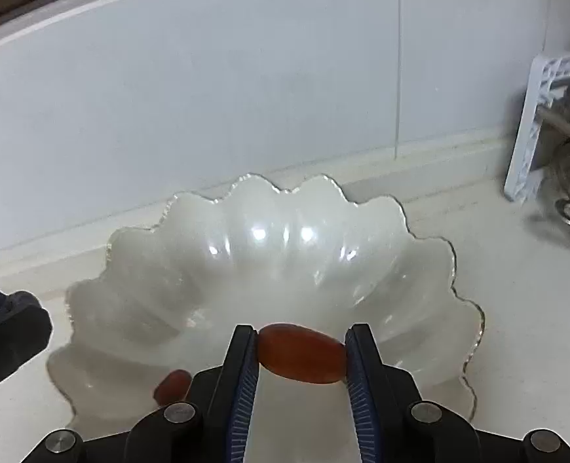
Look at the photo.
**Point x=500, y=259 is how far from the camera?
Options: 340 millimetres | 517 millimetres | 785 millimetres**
340 millimetres

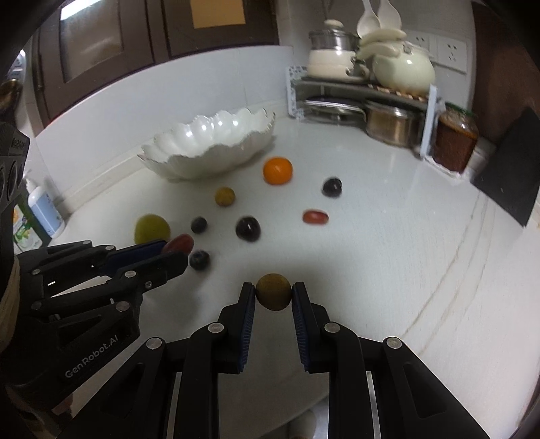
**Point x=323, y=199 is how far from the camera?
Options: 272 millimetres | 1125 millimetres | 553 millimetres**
272 millimetres

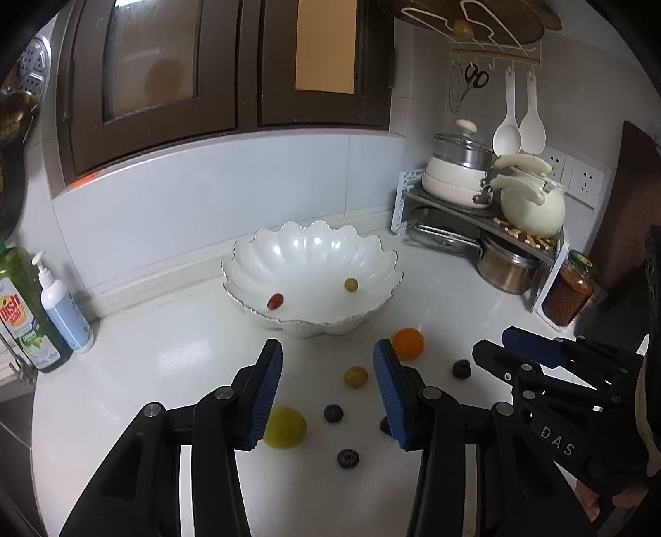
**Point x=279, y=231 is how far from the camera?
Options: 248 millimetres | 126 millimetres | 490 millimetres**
490 millimetres

